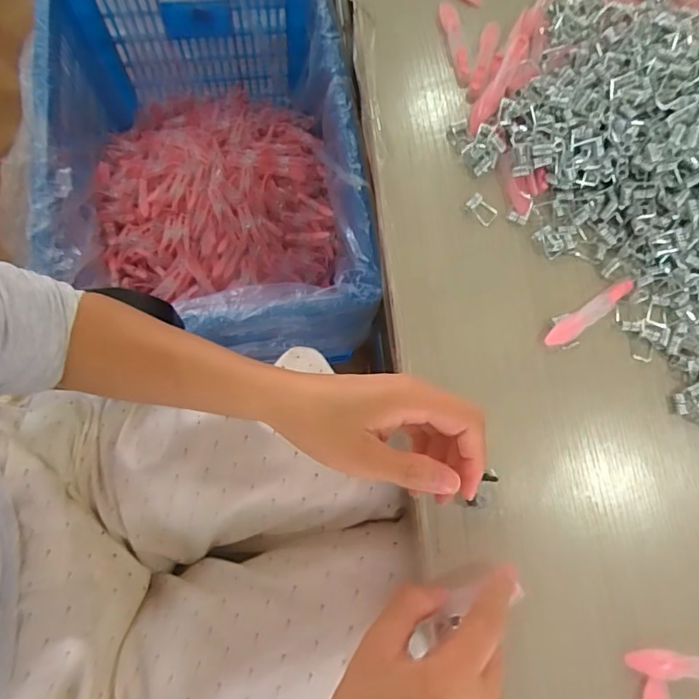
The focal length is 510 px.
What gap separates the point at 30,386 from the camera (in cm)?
34.4

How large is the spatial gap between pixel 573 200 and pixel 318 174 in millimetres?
688

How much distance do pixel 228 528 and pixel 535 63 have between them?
0.45m

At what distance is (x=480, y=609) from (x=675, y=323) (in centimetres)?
23.7

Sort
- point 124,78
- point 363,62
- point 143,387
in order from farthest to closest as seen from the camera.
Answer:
1. point 124,78
2. point 363,62
3. point 143,387

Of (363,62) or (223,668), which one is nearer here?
(223,668)

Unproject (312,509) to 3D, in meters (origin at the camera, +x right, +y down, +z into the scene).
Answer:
(-0.027, 0.117, 0.378)

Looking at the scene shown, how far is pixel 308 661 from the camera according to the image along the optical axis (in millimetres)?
345

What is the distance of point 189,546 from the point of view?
45.2 centimetres

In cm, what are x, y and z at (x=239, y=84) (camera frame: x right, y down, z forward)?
(-24.6, -59.0, 110.7)

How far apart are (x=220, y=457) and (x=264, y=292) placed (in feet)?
1.21

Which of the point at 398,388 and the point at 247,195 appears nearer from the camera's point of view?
the point at 398,388

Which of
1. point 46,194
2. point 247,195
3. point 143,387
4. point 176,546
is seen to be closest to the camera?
point 143,387

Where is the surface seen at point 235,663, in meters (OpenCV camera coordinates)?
(-0.079, 0.215, 0.357)

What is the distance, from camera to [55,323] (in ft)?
1.08

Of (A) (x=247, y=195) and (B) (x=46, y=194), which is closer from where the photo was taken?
(B) (x=46, y=194)

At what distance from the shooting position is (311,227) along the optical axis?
0.91 meters

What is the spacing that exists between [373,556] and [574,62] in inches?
15.67

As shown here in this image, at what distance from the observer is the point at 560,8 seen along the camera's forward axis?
0.42m

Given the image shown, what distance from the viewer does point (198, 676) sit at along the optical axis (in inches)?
14.32

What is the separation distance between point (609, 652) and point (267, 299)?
0.54 meters

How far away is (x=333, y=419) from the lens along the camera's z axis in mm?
268

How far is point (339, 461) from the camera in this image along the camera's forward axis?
271 millimetres
